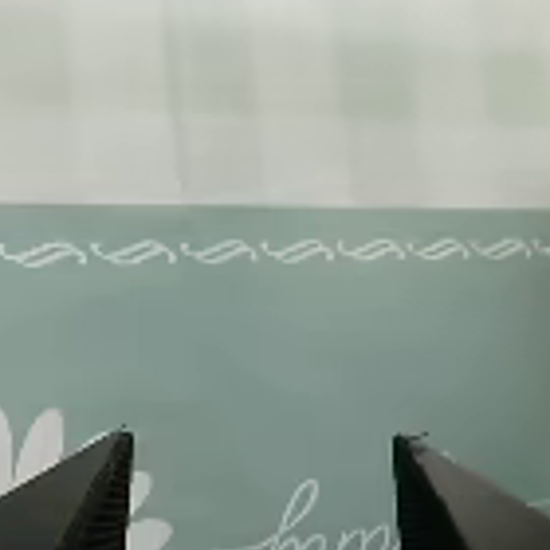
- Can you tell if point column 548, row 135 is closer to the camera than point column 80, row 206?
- No.
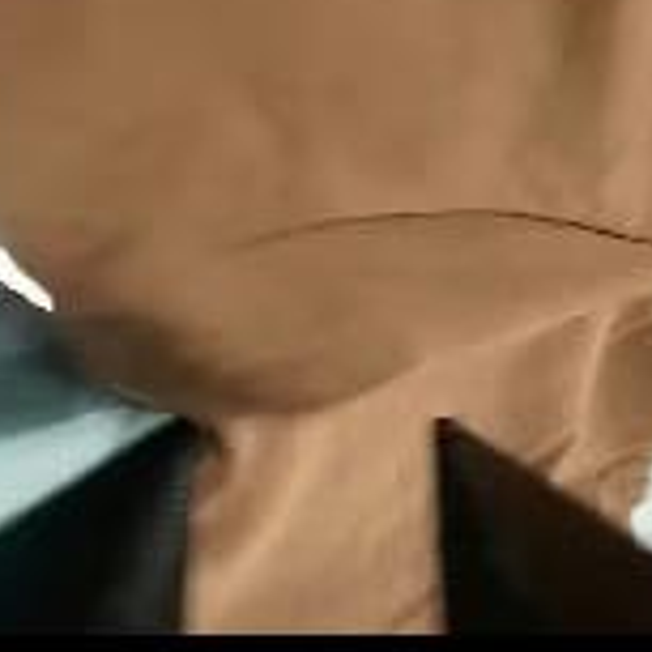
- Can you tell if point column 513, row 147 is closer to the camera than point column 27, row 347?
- No.
